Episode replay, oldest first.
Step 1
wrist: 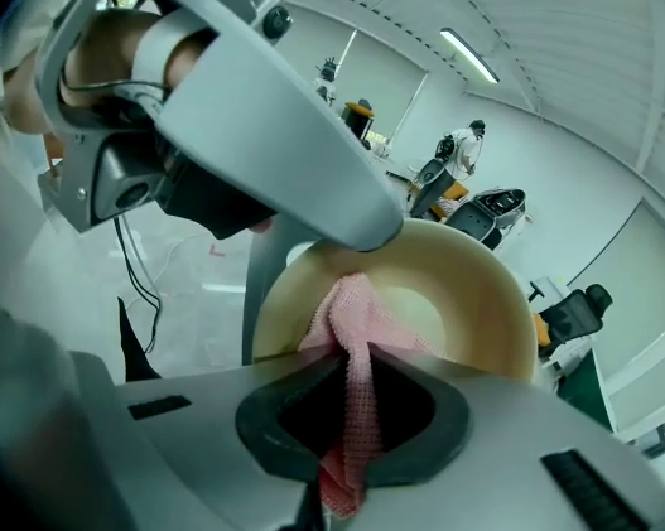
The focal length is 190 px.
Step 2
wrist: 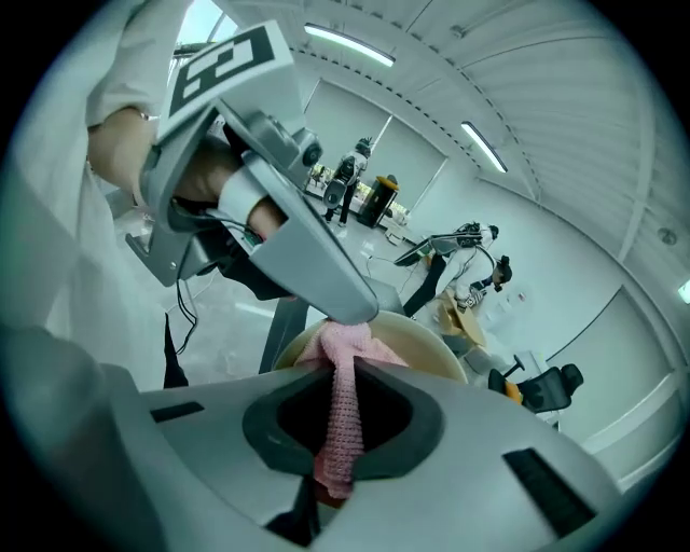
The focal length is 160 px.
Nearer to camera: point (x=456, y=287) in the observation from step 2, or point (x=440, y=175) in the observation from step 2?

point (x=456, y=287) in the observation from step 2

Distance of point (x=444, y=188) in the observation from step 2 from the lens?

3.59 metres

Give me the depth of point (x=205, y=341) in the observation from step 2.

0.82 metres

